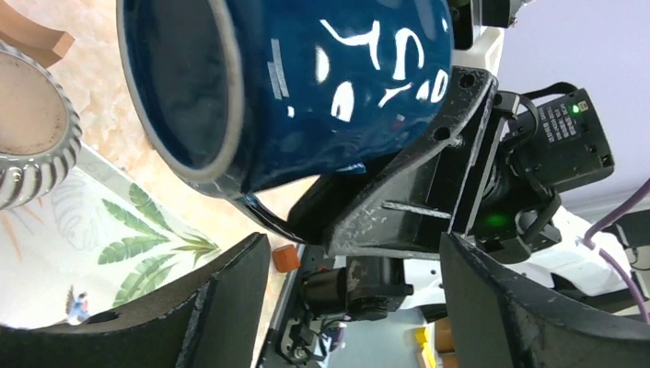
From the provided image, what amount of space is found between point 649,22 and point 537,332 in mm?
682

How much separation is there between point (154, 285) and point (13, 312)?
106 mm

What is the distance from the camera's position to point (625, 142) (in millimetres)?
654

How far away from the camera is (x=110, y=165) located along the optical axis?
13.57 inches

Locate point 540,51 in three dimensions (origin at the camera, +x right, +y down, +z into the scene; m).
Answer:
(0.333, -0.205, 0.591)

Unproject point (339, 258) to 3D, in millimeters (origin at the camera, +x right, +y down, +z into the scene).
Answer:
(24, 120, 640)

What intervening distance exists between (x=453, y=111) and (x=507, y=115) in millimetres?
39

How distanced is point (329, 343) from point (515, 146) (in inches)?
17.03

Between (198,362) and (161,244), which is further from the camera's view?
(161,244)

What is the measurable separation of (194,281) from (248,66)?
0.05 metres

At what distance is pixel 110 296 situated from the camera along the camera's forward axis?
0.32 meters

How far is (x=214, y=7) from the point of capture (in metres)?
0.09

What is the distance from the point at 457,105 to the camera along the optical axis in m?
0.20

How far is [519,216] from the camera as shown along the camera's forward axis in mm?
300

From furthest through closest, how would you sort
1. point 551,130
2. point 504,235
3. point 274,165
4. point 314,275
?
1. point 314,275
2. point 504,235
3. point 551,130
4. point 274,165

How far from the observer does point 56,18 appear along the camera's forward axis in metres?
0.35

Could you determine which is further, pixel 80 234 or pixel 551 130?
pixel 80 234

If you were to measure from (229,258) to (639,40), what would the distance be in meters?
0.69

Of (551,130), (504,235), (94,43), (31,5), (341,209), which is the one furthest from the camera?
(94,43)

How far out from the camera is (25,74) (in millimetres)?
239

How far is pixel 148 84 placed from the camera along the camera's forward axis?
12.8 centimetres

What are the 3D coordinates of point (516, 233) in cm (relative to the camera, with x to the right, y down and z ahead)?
(14.9, 3.8, 29.8)

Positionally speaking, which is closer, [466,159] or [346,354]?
[466,159]
